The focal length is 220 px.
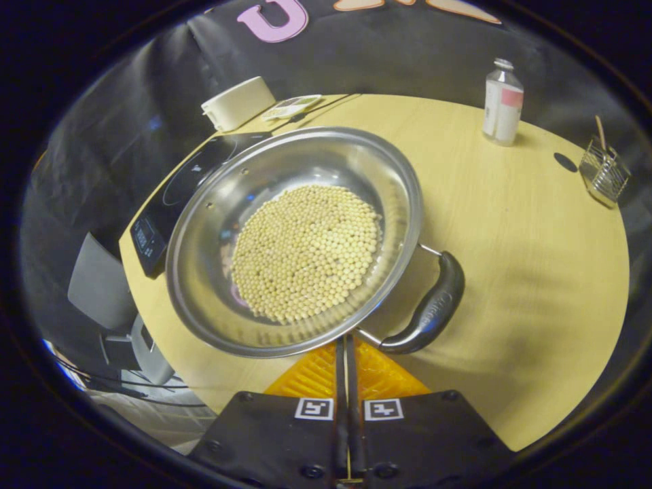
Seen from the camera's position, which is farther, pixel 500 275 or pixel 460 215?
pixel 460 215

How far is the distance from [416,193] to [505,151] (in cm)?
27.5

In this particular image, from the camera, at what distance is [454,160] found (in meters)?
0.256

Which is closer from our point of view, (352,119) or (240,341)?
(240,341)

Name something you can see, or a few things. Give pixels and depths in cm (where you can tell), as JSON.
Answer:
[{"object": "small bottle", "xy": [502, 102]}, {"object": "black induction cooktop", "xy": [176, 197], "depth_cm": 33.0}, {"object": "grey chair", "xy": [92, 284]}, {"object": "wire holder", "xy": [603, 173]}, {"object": "steel pot", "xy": [346, 155], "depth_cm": 23.0}, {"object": "wooden table", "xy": [523, 225], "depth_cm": 17.8}]

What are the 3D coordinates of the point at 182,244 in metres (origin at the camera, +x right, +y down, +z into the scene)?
(-0.179, -0.002, 0.227)

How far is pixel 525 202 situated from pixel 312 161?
28.9 centimetres

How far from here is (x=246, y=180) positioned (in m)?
0.271

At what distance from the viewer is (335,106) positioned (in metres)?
0.448

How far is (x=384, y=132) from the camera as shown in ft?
1.089

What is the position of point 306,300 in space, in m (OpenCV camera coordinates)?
(-0.019, 0.061, 0.203)

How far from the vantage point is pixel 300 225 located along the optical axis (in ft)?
0.806

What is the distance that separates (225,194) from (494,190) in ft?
1.175

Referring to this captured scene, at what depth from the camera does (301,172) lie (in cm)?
26.9

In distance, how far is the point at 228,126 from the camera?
0.545 m

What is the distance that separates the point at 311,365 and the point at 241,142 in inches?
16.74

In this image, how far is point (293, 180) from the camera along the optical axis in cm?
27.6

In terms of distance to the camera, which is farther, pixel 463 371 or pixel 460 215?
pixel 460 215
